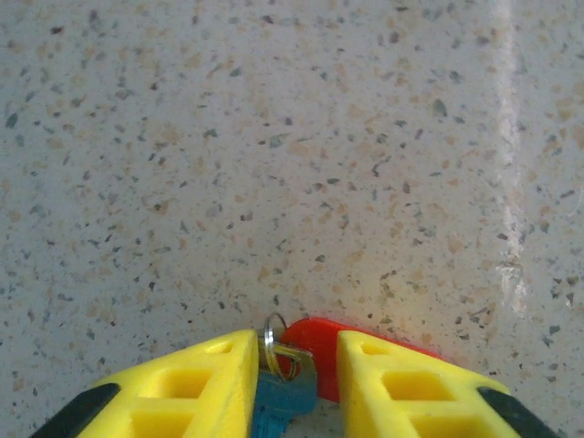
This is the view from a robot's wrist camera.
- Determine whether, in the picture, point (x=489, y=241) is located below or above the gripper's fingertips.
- In the picture, point (x=489, y=241) is above the gripper's fingertips.
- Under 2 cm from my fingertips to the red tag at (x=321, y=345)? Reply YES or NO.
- YES
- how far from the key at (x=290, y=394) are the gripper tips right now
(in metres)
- That's about 0.015 m.
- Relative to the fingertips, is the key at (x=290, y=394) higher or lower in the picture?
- In the picture, the key at (x=290, y=394) appears lower than the fingertips.
